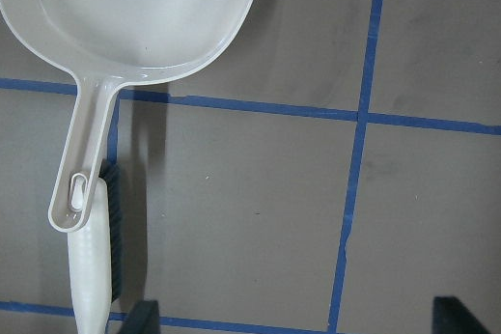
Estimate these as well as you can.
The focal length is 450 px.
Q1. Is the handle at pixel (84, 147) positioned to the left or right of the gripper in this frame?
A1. left

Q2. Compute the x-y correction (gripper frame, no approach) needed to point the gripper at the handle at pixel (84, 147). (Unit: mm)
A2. 162 left; 39 up

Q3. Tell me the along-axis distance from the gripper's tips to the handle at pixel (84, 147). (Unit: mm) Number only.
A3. 221

